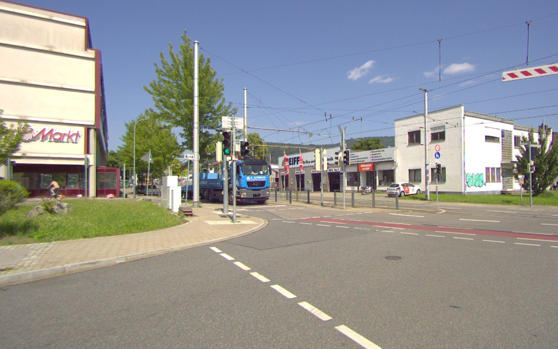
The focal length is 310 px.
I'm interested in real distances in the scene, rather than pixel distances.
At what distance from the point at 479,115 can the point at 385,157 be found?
1069cm

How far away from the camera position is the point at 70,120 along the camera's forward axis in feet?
105

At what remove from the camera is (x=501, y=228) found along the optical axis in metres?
10.2

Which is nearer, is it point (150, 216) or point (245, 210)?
point (150, 216)

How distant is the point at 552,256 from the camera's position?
650cm

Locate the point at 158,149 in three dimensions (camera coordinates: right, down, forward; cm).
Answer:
(-1353, -271, 3459)

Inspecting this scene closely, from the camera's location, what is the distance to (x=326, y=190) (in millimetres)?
48205

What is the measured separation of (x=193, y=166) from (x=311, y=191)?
28.1m

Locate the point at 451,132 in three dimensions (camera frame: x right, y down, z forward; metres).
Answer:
(17.70, -4.11, 32.24)

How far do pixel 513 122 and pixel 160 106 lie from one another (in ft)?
140

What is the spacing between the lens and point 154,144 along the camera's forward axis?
33611mm

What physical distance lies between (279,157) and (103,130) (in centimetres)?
3356

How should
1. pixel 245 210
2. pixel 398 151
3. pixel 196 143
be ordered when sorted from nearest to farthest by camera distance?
pixel 245 210 < pixel 196 143 < pixel 398 151

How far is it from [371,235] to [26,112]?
36241 millimetres

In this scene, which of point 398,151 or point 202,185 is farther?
point 398,151

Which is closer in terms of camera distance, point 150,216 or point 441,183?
point 150,216

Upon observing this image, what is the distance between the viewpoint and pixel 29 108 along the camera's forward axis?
30626 millimetres

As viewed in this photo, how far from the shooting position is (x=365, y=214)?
1400 centimetres

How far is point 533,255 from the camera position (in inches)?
257

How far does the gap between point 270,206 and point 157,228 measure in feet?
33.4

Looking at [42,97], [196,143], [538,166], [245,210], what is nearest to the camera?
[245,210]

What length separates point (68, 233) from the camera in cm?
746

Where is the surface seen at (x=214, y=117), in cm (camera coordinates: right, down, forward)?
(-452, -379, 2152)
